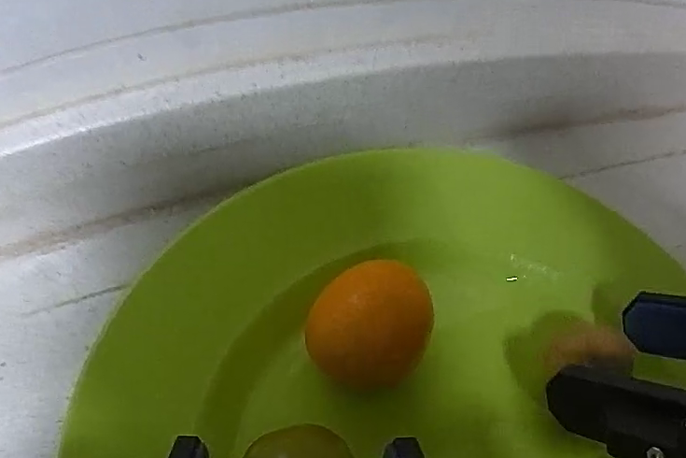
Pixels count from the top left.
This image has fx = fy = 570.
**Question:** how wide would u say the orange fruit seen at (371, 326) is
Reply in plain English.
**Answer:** A grasp on the orange fruit seen at (371, 326) requires a jaw opening of about 3.7 cm.

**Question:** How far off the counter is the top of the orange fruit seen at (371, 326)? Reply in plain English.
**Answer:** The top of the orange fruit seen at (371, 326) is 3.4 cm above the counter.

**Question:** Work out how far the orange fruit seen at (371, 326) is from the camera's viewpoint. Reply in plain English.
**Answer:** The camera's distance to the orange fruit seen at (371, 326) comes out to 14.3 cm.

